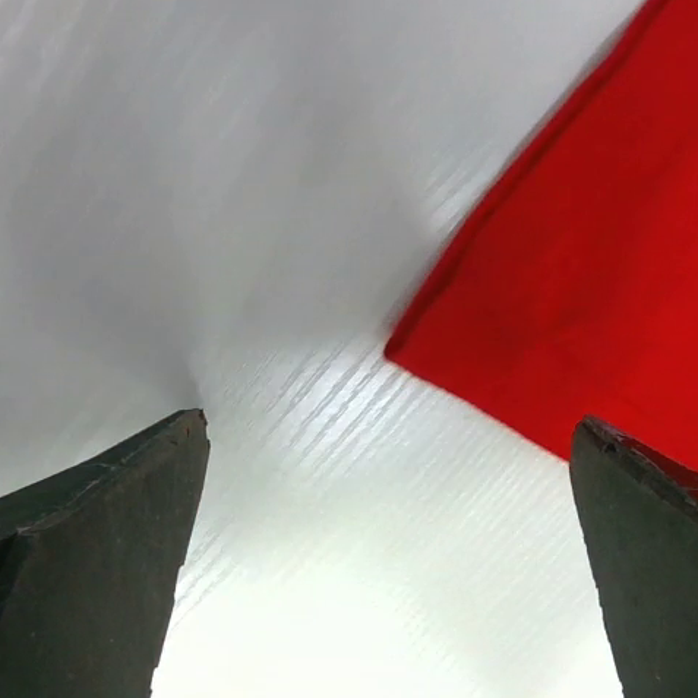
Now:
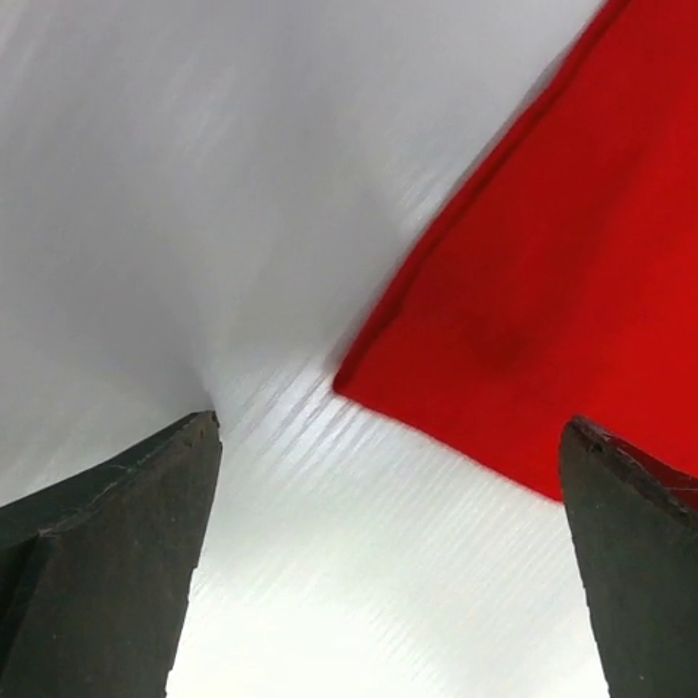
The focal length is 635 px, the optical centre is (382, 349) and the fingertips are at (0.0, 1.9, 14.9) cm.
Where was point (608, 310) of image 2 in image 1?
[650, 293]
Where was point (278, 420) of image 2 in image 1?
[329, 386]
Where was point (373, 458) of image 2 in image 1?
[420, 428]
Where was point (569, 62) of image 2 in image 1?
[612, 56]
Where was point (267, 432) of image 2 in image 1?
[314, 400]
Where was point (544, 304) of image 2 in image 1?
[589, 283]
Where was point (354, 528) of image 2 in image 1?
[395, 502]
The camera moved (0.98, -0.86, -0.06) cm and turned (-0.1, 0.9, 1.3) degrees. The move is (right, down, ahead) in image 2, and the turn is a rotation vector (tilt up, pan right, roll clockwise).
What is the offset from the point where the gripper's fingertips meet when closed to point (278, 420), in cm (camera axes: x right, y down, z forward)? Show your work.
In image 1: (329, 386)
Lens distortion: small
Without the rotation = (329, 386) rotated by (0.1, -0.9, -1.3) degrees = (320, 386)
Disparity in x = 320 - 278 = 42 px
Pixels from centre = 320 - 382 = -62 px
Depth = (focal length · move right - pixels from centre · move ahead) / disparity = (635 · 0.98 - (-62) · (-0.06)) / 42 = (622.3 - 3.72) / 42 = 618.58 / 42 = 14.7 cm
Right of the camera = (x - centre x) · depth / focal length = (278 - 382) · 14.7 / 635 = -2.4 cm
Down from the camera = (y - centre y) · depth / focal length = (420 - 349) · 14.7 / 635 = 1.6 cm
Offset = (right, down, depth) - fingertips = (-2.4, 1.6, 14.7) - (0.0, 1.9, 14.9) = (-2.4, -0.3, -0.2) cm
If I closed now, would that point be between the fingertips? maybe
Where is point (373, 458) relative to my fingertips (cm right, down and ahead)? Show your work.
In image 1: (420, 428)
Lens distortion: small
Without the rotation = (420, 428) rotated by (0.1, -0.9, -1.3) degrees = (412, 426)
Disparity in x = 412 - 373 = 39 px
Pixels from centre = 412 - 382 = 30 px
Depth = (focal length · move right - pixels from centre · move ahead) / disparity = (635 · 0.98 - 30 · (-0.06)) / 39 = (622.3 - (-1.8)) / 39 = 624.1 / 39 = 16.0 cm
Right of the camera = (x - centre x) · depth / focal length = (373 - 382) · 16.0 / 635 = -0.2 cm
Down from the camera = (y - centre y) · depth / focal length = (458 - 349) · 16.0 / 635 = 2.7 cm
Offset = (right, down, depth) - fingertips = (-0.2, 2.7, 16.0) - (0.0, 1.9, 14.9) = (-0.2, 0.8, 1.1) cm
If I closed now, would that point be between the fingertips? maybe
